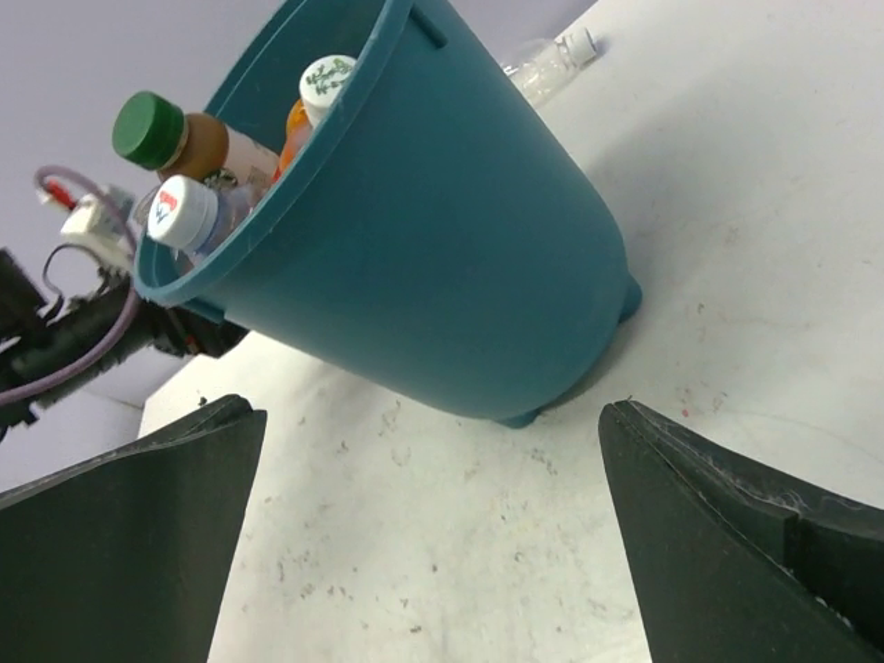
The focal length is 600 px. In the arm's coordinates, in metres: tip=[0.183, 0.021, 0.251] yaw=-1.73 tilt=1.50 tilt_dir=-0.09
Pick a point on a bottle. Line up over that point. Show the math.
Bottle: pixel (174, 144)
Where the gripper would land: (772, 571)
Error right in the picture ≈ -0.157 m
Error up in the picture ≈ 0.200 m
Picture right, in the arm's axes = (cos(yaw), sin(yaw)) = (cos(-1.73), sin(-1.73)) = (-0.159, -0.987)
Picture up, in the arm's axes = (-sin(yaw), cos(yaw)) = (0.987, -0.159)
Move = error right * picture right + error up * picture up = -0.157 * (-0.159, -0.987) + 0.200 * (0.987, -0.159) = (0.222, 0.123) m
Goal = tip + move = (0.183, 0.021) + (0.222, 0.123) = (0.405, 0.144) m
Length of the move = sqrt(0.222^2 + 0.123^2) = 0.254 m
Lined up already (within 0.02 m)? 0.254 >= 0.02, so no
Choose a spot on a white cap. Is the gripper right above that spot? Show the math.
White cap: pixel (325, 76)
Where the gripper would land: (772, 571)
Error right in the picture ≈ -0.042 m
Error up in the picture ≈ 0.161 m
Picture right, in the arm's axes = (cos(yaw), sin(yaw)) = (cos(-1.73), sin(-1.73)) = (-0.159, -0.987)
Picture up, in the arm's axes = (-sin(yaw), cos(yaw)) = (0.987, -0.159)
Move = error right * picture right + error up * picture up = -0.042 * (-0.159, -0.987) + 0.161 * (0.987, -0.159) = (0.166, 0.016) m
Goal = tip + move = (0.183, 0.021) + (0.166, 0.016) = (0.349, 0.037) m
Length of the move = sqrt(0.166^2 + 0.016^2) = 0.167 m
Lined up (within 0.02 m)? 0.167 >= 0.02, so no
